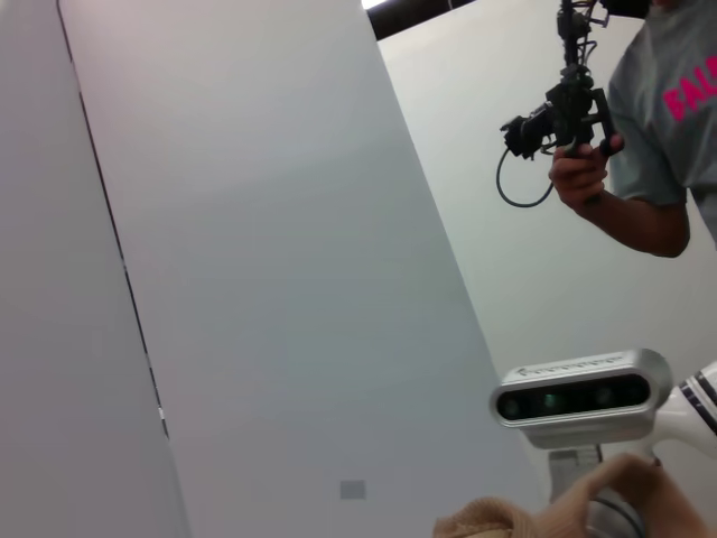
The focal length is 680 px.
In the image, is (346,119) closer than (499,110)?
Yes

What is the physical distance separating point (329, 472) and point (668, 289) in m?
1.962

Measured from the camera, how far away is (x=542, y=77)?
9.672ft

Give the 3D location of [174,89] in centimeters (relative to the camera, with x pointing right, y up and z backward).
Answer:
(-24.0, 24.9, -93.2)

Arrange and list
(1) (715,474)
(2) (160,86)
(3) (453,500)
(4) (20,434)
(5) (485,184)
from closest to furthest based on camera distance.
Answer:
(4) (20,434), (3) (453,500), (2) (160,86), (1) (715,474), (5) (485,184)

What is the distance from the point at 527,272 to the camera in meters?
2.686

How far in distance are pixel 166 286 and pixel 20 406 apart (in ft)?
0.892

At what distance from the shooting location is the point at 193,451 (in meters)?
0.863

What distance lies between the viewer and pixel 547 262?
8.681ft

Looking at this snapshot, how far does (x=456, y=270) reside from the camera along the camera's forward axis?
2.759ft

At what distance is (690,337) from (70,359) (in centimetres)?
218.8

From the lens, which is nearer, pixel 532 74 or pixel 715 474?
pixel 715 474

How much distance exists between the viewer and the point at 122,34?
95.3cm

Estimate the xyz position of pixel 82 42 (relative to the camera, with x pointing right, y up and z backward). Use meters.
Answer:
(-0.374, 0.321, -0.961)

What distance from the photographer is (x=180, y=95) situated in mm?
930

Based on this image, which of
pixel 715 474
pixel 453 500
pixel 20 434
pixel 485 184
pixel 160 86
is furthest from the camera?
pixel 485 184

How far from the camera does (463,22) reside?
325.4cm

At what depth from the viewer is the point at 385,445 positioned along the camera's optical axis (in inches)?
32.38

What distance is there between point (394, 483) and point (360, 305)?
21.7 centimetres

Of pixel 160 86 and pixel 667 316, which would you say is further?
pixel 667 316

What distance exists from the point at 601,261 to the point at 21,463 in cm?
226.5

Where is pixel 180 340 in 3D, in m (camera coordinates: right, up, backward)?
(-0.220, -0.088, -0.887)

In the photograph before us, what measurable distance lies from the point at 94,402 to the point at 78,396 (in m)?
0.025
